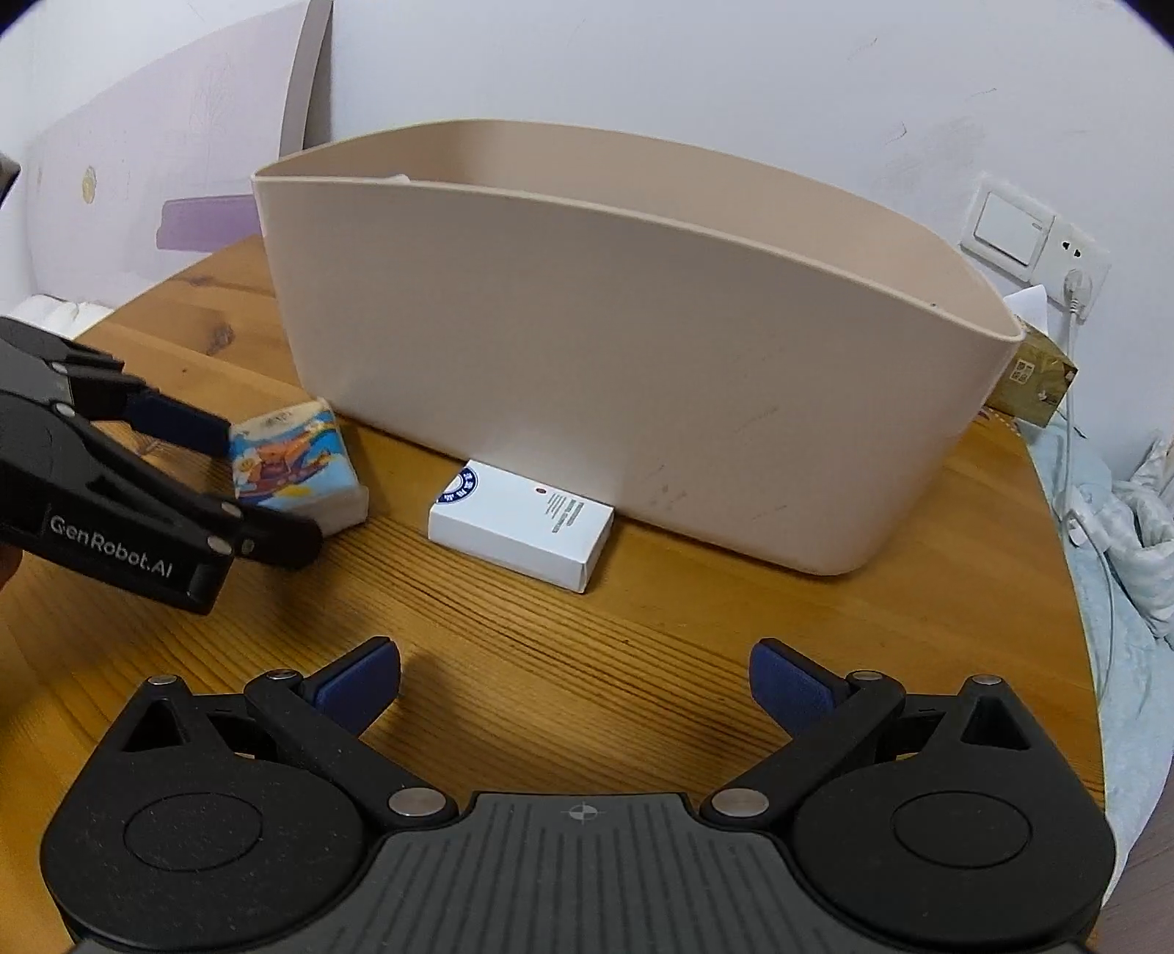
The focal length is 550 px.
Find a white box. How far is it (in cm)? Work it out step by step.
Location: (540, 531)
Edge pixels: (440, 496), (600, 551)
Span in the image = √((600 − 440)² + (551 − 496)²) = 169 px
Actual span ≈ 6.0 cm
Distance from the camera = focal length × actual span ÷ span in the image = 550 × 6.0 ÷ 169 = 19.5 cm
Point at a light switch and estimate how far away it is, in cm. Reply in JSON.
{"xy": [1004, 227], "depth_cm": 35.6}
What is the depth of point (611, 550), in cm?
20.1
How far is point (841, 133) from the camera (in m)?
0.381
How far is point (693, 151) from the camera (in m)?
0.259
